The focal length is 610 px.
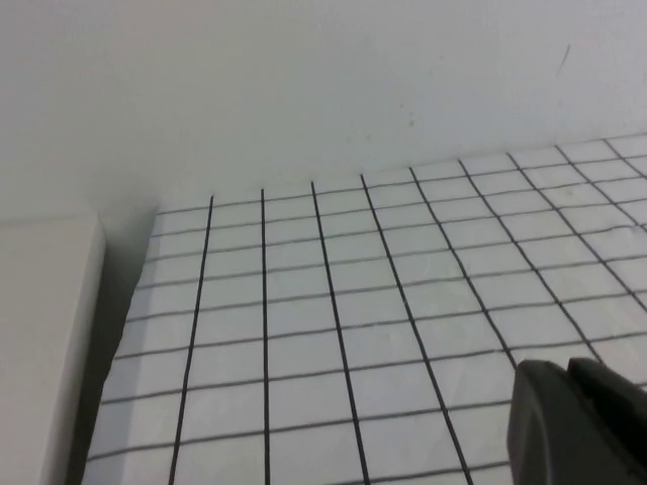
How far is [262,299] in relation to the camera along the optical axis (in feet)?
1.474

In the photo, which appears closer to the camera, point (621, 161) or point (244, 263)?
point (244, 263)

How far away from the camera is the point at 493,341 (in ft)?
1.274

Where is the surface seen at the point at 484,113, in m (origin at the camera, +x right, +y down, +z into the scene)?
(0.161, -0.134, 0.599)

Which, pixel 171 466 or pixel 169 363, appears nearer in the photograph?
pixel 171 466

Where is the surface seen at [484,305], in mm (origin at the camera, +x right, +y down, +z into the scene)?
(113, 38, 419)

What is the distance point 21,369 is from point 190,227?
7.65 inches

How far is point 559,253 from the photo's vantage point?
0.464 meters

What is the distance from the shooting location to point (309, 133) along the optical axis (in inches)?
23.00

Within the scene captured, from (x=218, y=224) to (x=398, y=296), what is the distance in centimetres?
19.8

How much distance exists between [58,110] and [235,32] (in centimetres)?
16.8

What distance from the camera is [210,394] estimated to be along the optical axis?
37.0 centimetres

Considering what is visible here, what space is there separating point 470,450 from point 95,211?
431 mm

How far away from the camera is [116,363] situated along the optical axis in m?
0.404

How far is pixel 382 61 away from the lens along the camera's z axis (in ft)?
1.813

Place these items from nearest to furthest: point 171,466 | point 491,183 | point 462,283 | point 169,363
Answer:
point 171,466
point 169,363
point 462,283
point 491,183

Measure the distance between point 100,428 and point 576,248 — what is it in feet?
1.171

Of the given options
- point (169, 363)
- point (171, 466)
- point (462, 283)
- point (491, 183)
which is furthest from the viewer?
point (491, 183)

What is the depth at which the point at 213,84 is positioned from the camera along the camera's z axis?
542mm

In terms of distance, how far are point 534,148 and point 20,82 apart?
48.4cm

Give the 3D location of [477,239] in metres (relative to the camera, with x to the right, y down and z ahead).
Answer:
(0.127, -0.009, 0.492)

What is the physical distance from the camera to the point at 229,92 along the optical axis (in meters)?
0.548

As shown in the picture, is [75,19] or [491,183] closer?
[75,19]
